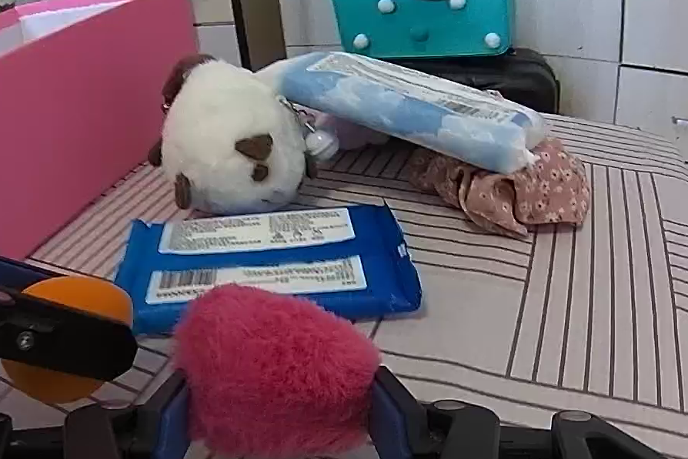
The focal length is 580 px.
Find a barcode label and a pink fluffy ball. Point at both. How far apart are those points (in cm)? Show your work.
Barcode label: at (343, 273), depth: about 24.1 cm
Pink fluffy ball: at (278, 373), depth: about 13.3 cm
Gap in the image plane: about 3.4 cm
Depth gap = 24.1 - 13.3 = 10.8 cm
Total distance = sqrt(gap in the image plane^2 + depth gap^2) = sqrt(3.4^2 + 10.8^2) = 11.3 cm
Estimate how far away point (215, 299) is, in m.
0.146
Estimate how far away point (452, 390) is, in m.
0.196
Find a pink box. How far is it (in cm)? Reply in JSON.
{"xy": [1, 127], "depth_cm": 27.3}
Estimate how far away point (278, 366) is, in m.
0.133
